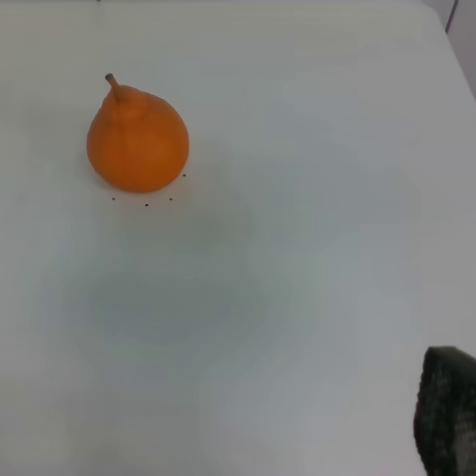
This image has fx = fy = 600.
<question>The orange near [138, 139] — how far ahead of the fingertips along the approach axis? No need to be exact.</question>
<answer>About 35cm, forward only.</answer>
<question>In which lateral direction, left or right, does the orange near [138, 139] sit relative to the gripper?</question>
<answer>Left.</answer>
